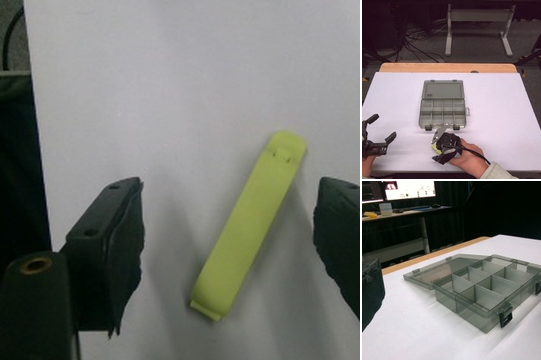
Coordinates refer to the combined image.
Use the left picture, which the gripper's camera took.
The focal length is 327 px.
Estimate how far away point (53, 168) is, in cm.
12.6
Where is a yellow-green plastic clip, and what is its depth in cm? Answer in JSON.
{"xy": [249, 225], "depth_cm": 10.6}
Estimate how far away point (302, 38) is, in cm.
13.0
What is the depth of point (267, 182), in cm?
10.9
